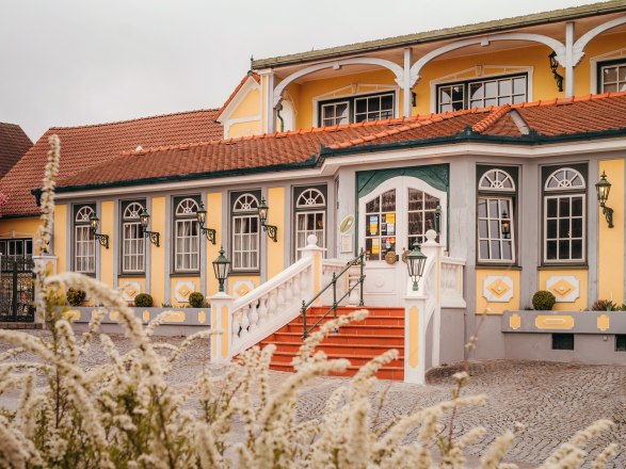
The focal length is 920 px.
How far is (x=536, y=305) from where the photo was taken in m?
16.4

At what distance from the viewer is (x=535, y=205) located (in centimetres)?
1689

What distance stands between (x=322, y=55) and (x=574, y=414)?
45.7 feet

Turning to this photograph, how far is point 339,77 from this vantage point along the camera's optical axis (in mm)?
24116

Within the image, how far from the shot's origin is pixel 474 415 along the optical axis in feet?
36.1

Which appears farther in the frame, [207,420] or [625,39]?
[625,39]

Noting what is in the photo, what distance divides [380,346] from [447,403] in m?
12.2

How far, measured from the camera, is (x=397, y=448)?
314cm

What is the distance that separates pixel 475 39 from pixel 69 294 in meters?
11.5

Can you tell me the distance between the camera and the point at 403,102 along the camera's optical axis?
2257 cm

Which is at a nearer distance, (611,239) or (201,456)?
(201,456)

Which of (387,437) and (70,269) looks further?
(70,269)

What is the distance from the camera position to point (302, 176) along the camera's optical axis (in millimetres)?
19961

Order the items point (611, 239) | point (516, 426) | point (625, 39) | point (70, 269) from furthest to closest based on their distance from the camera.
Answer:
point (70, 269) > point (625, 39) > point (611, 239) > point (516, 426)

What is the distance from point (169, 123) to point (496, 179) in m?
16.1

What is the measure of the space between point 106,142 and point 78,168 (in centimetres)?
182

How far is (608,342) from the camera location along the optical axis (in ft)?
51.0

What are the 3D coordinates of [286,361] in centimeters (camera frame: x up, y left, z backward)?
(-211, 44, -1517)

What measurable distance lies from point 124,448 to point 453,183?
13.9 meters

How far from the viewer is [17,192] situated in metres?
29.5

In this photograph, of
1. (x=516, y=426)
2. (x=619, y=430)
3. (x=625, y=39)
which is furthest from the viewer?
(x=625, y=39)

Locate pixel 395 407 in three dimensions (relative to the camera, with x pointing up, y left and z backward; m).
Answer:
(-2.16, -1.03, -11.41)

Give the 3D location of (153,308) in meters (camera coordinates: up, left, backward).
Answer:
(-1.73, 3.74, -21.58)
